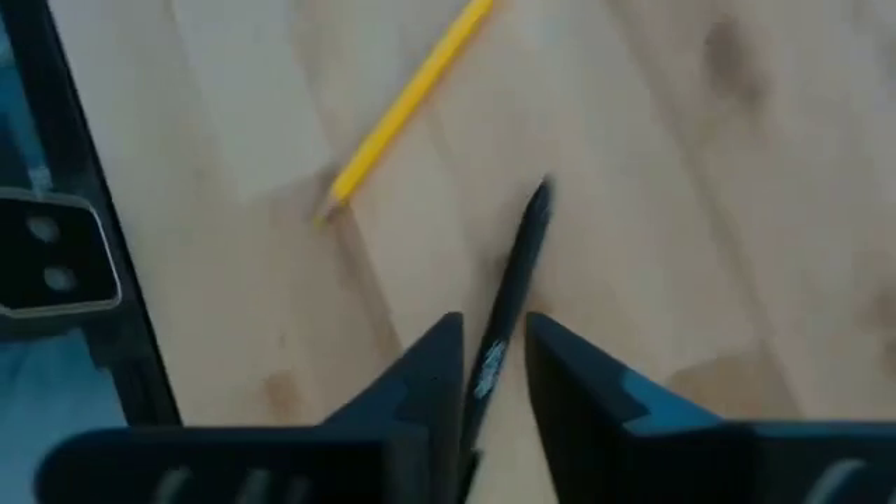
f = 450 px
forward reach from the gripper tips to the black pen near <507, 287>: 2.2 inches
